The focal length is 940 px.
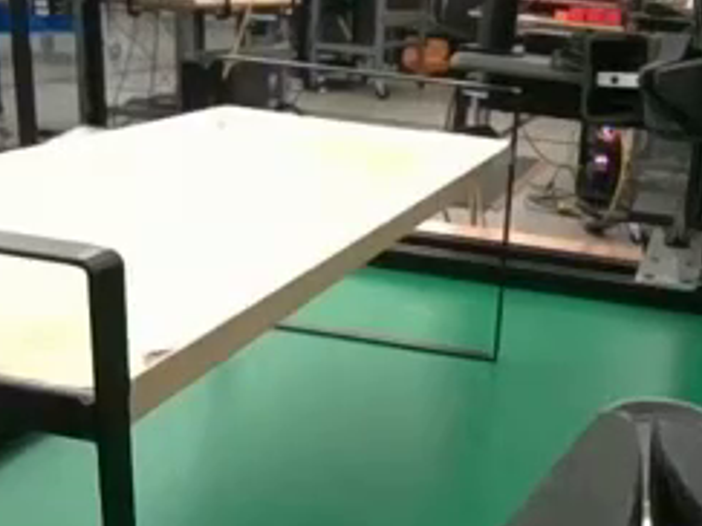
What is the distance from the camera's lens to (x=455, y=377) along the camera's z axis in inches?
23.36

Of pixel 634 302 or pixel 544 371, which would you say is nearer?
pixel 544 371

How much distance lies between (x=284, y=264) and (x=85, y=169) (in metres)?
0.171

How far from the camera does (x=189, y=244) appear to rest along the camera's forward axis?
366mm

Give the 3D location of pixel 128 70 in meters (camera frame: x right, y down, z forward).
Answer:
(-0.983, -0.881, 4.651)

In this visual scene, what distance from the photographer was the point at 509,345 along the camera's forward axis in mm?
642

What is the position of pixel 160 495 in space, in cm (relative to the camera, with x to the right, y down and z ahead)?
(-8.6, 10.9, 46.3)

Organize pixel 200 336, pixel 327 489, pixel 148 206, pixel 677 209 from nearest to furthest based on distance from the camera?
pixel 200 336 → pixel 148 206 → pixel 327 489 → pixel 677 209

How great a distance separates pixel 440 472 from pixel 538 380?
5.36 inches

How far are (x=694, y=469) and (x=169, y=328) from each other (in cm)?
21.5

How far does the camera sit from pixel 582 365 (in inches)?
23.97

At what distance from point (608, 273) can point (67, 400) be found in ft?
1.925

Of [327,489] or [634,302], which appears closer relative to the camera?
[327,489]

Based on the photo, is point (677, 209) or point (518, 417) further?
point (677, 209)

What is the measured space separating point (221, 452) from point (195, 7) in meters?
3.949

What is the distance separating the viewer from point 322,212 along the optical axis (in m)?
0.406

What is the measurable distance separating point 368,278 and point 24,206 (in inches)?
15.82

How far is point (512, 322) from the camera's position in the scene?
2.248 feet

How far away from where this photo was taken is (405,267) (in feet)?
2.635

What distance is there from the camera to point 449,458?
0.492 meters

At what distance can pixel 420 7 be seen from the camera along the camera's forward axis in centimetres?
425.1

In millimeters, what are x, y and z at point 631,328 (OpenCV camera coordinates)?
(208, 48, 674)

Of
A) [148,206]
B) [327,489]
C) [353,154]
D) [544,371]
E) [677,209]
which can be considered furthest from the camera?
[677,209]
